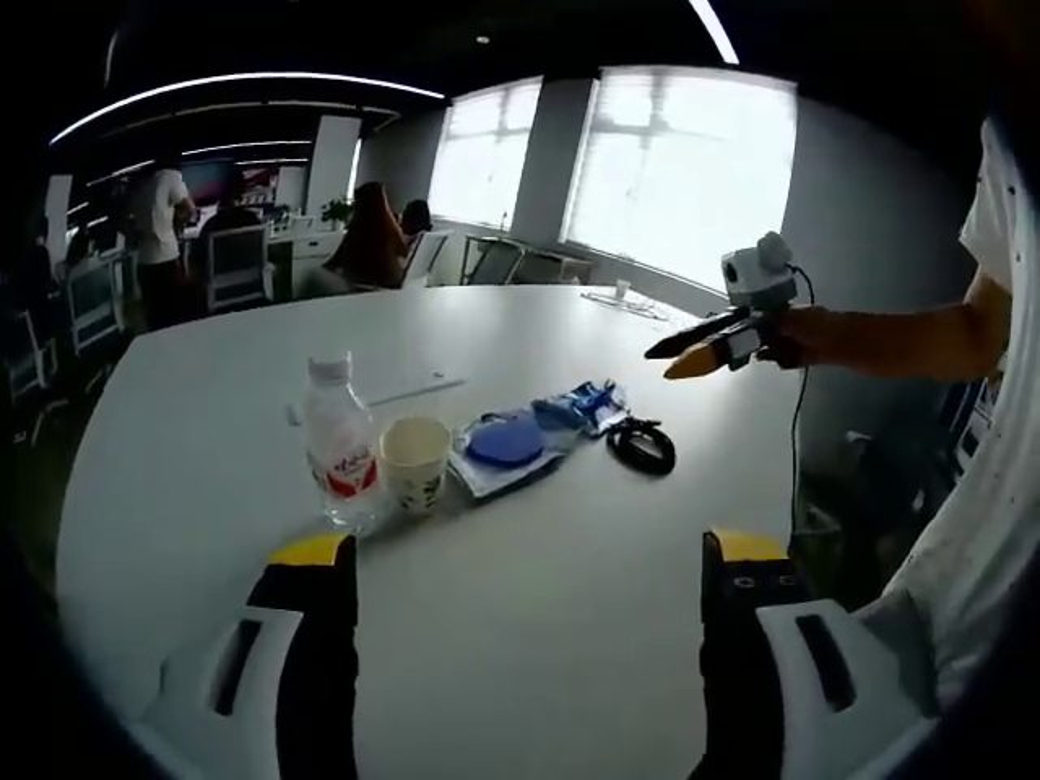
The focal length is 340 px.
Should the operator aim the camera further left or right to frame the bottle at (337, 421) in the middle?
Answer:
left
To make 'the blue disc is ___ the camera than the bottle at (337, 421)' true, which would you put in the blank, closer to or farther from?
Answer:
farther from
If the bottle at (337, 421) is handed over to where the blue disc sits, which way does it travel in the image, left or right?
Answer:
right
